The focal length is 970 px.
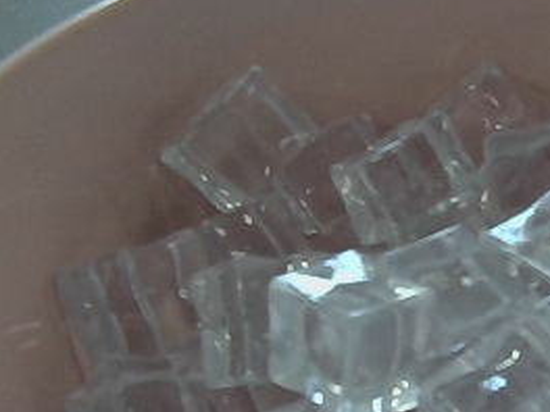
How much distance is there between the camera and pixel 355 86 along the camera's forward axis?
0.26m

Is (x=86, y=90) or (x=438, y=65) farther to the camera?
(x=438, y=65)

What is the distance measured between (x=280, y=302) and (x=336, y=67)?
0.08 m

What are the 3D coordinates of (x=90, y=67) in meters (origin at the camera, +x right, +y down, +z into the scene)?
(-0.041, -0.031, 0.235)

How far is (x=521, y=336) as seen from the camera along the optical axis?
0.590 ft

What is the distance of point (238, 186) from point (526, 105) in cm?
7.7

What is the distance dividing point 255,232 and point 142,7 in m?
0.06

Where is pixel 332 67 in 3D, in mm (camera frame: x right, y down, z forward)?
(15, -36, 259)

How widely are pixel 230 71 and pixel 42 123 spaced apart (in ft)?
0.17

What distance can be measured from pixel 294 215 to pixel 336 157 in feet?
0.06

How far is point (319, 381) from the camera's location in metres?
0.18

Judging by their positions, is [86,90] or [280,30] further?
[280,30]

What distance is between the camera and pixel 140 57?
0.24m

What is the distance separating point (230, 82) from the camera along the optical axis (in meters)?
0.25

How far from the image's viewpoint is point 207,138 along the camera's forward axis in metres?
0.24

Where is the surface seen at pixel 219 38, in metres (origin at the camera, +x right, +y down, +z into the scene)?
(-0.013, -0.041, 0.252)

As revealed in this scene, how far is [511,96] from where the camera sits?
0.25 m

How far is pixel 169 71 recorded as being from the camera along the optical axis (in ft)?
0.81

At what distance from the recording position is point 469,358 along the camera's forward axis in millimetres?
178

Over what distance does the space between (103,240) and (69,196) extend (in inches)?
0.52
